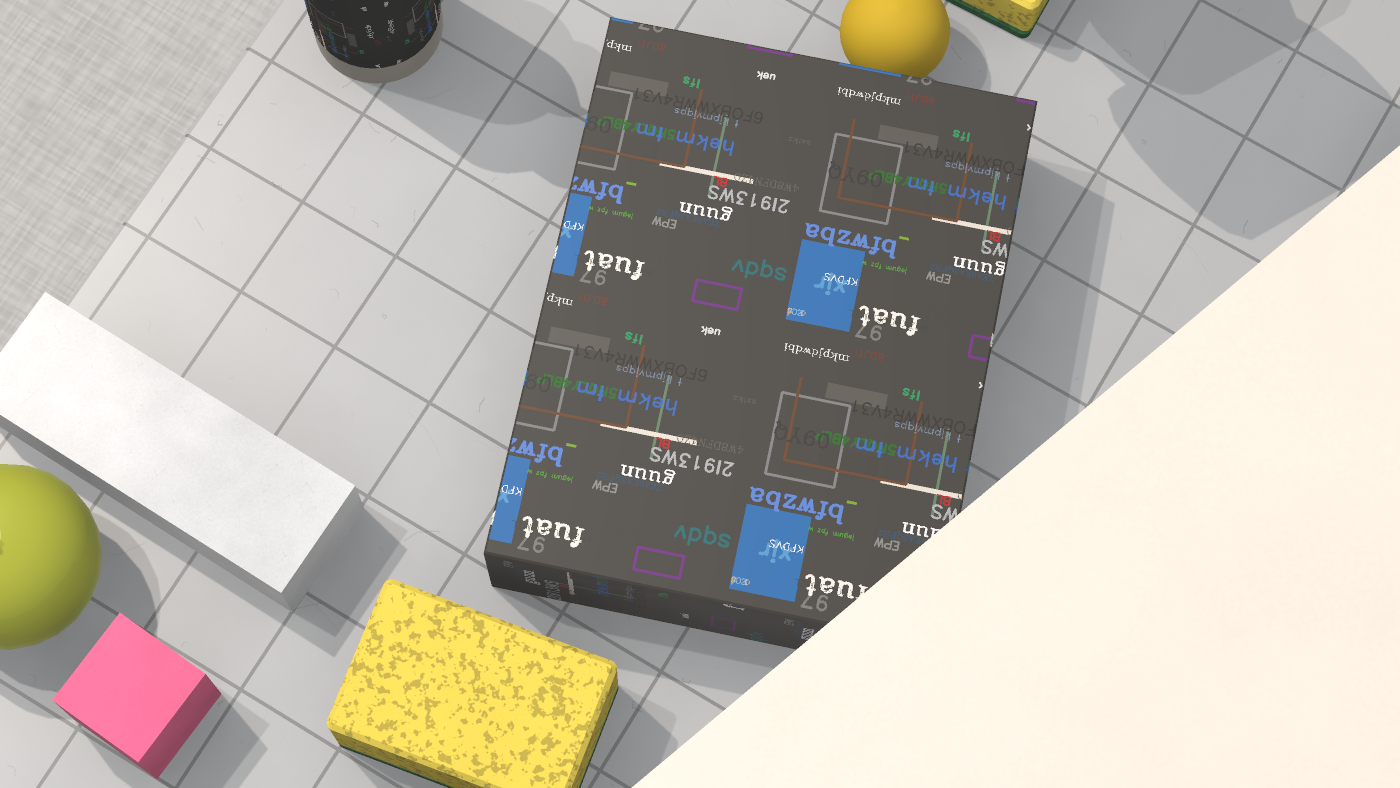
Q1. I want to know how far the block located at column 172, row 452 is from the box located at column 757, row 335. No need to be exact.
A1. approximately 218mm

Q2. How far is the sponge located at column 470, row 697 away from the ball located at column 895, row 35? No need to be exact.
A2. approximately 299mm

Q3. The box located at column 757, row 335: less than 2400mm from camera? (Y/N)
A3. Y

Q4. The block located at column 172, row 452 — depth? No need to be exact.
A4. approximately 1026mm

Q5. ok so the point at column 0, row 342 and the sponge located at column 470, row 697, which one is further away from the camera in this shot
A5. the point at column 0, row 342

